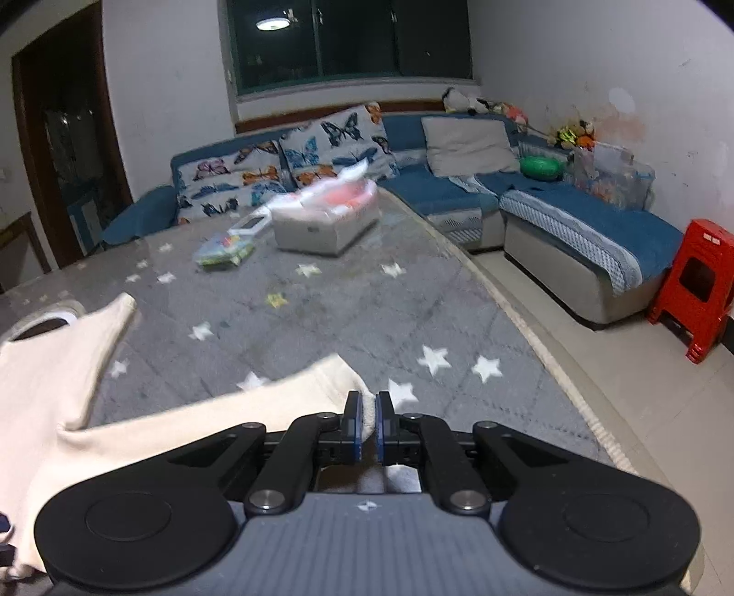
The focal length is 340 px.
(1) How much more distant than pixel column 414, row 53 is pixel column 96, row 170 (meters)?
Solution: 0.505
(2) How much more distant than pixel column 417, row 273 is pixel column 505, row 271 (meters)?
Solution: 1.225
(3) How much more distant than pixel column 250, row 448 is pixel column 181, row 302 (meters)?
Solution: 0.244
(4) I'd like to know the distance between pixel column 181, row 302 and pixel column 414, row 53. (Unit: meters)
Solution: 3.020
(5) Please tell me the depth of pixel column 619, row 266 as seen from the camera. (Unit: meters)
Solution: 0.956
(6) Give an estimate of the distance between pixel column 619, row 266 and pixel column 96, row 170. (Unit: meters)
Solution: 4.706
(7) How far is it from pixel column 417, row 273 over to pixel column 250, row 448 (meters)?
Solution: 0.267
